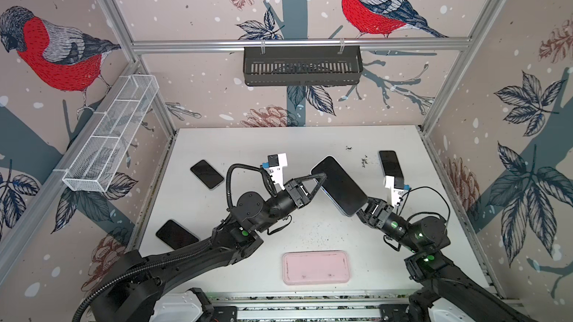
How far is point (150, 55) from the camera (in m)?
1.013
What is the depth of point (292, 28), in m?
0.960
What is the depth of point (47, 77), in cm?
65.4
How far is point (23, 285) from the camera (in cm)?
58.6
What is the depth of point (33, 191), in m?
0.608
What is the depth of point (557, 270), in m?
0.660
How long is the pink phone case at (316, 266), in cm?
20.5
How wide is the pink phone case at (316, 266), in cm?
9.3
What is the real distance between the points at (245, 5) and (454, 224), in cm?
104.6
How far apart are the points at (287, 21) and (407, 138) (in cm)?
73.8
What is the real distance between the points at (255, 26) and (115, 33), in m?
0.476
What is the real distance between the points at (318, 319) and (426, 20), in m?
1.031
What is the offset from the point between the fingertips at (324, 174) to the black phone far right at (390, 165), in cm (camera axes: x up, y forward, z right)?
-0.1, 45.6, 34.5
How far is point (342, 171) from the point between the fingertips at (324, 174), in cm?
4.6
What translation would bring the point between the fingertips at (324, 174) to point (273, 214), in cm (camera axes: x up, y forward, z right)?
-9.1, -3.4, -12.2
